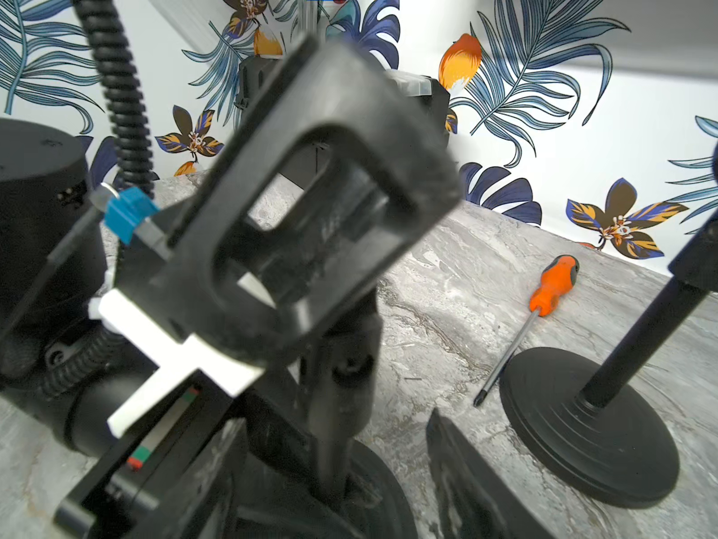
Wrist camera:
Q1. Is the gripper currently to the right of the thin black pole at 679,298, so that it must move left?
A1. no

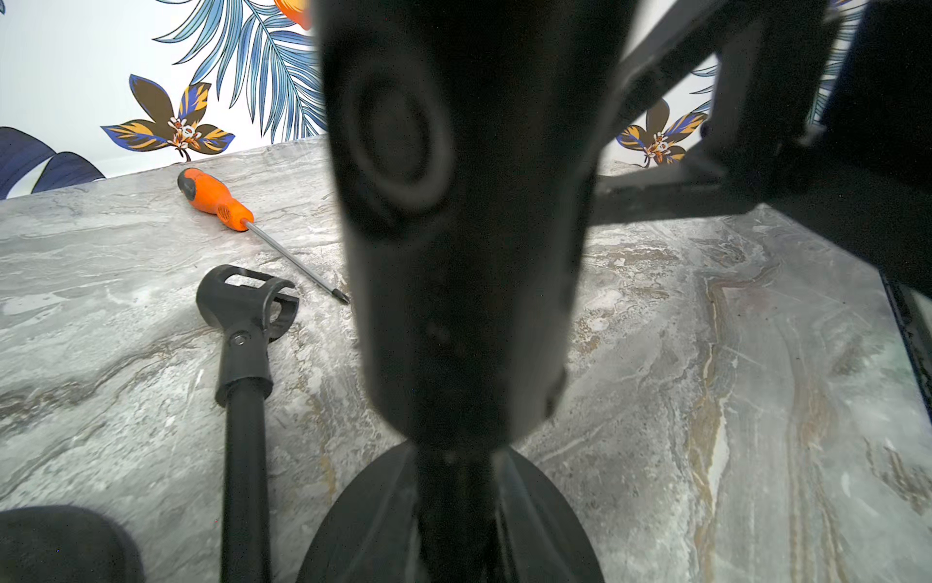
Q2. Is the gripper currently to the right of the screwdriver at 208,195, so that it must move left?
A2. yes

